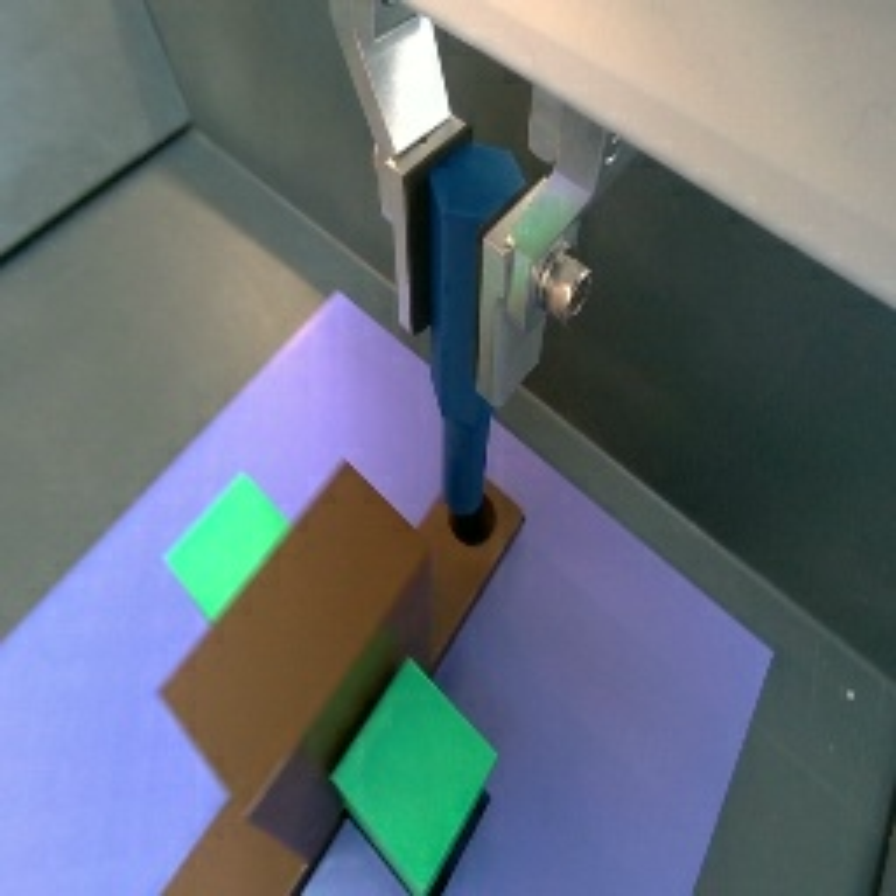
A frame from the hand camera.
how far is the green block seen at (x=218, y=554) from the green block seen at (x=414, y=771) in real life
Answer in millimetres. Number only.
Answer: 73
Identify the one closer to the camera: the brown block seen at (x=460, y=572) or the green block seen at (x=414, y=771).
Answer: green block
